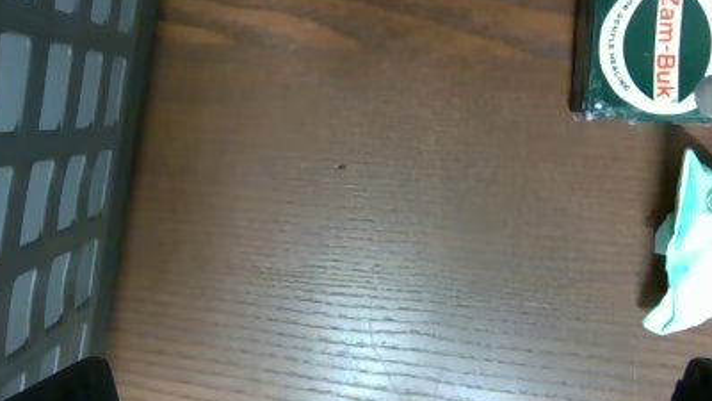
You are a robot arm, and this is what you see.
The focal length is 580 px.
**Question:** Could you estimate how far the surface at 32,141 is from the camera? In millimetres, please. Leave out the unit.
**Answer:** 190

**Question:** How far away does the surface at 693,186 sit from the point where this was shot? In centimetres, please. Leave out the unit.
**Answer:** 22.2

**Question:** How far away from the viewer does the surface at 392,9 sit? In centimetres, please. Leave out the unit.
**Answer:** 26.0

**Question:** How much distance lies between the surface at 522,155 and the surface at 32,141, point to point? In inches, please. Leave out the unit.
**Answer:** 7.6

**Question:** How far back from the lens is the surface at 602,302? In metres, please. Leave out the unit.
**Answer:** 0.264

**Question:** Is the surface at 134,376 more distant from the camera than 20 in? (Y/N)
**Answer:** N

